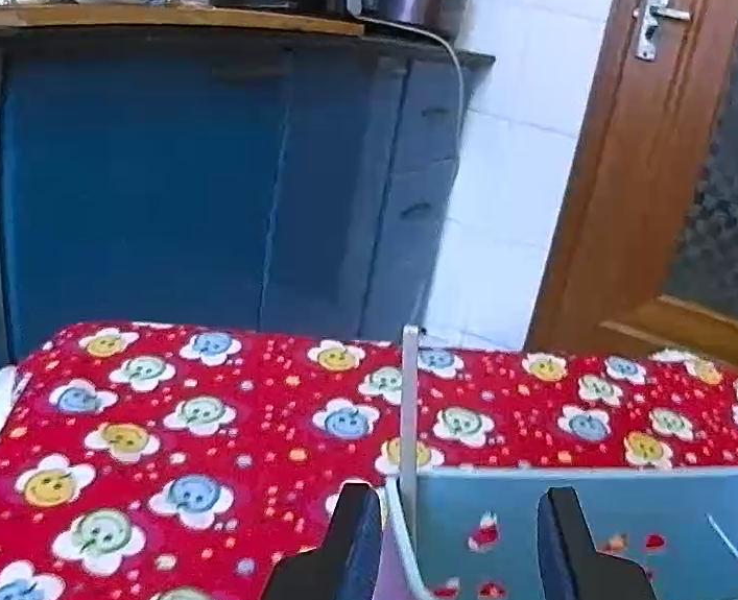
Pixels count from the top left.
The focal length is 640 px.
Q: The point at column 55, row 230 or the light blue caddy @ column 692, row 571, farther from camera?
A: point at column 55, row 230
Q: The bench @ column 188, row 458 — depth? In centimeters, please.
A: 32.9
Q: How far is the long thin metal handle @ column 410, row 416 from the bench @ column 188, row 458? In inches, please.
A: 7.9
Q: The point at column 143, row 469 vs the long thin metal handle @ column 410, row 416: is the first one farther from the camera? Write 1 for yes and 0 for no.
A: 1
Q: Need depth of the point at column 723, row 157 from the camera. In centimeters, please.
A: 130.1
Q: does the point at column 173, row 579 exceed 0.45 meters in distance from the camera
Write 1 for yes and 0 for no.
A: 0
